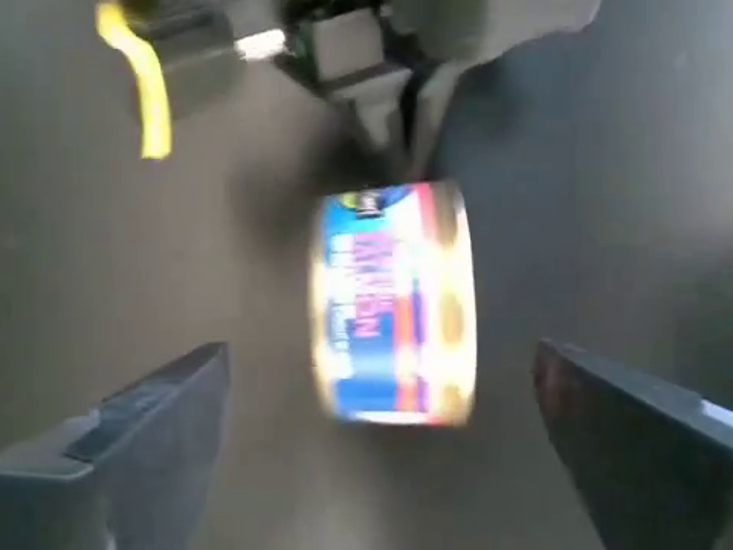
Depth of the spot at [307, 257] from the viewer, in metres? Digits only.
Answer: 0.238
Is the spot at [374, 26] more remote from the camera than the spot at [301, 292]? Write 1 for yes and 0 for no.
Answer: 0
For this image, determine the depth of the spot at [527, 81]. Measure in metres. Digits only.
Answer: 0.256
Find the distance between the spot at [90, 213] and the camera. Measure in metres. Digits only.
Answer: 0.242
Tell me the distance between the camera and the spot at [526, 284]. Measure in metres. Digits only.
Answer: 0.235
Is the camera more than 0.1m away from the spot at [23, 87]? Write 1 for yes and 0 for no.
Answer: 1
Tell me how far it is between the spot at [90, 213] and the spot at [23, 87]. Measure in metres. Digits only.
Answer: 0.085
